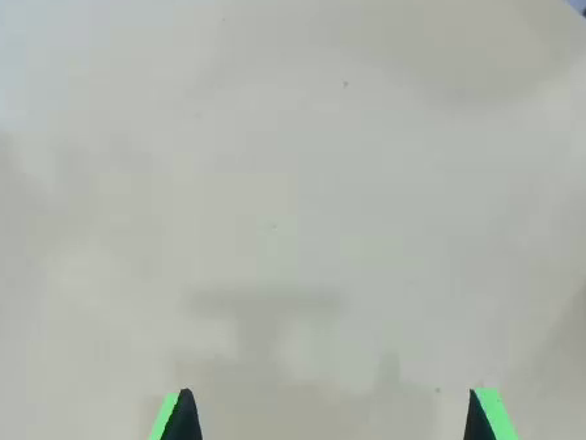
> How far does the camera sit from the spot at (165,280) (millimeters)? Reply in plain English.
From the look of it, the spot at (165,280) is 243 mm from the camera.
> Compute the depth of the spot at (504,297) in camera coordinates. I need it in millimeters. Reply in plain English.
The distance from the camera to the spot at (504,297) is 257 mm.
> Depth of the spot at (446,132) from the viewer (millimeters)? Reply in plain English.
The z-distance from the camera to the spot at (446,132) is 277 mm.
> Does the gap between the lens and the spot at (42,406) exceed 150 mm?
Yes
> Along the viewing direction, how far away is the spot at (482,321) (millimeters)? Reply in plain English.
From the lens, the spot at (482,321) is about 253 mm away.
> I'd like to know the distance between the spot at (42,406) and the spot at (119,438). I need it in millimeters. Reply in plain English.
The distance from the spot at (42,406) to the spot at (119,438) is 48 mm.
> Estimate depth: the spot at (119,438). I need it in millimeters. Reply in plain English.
The range from the camera to the spot at (119,438) is 222 mm.
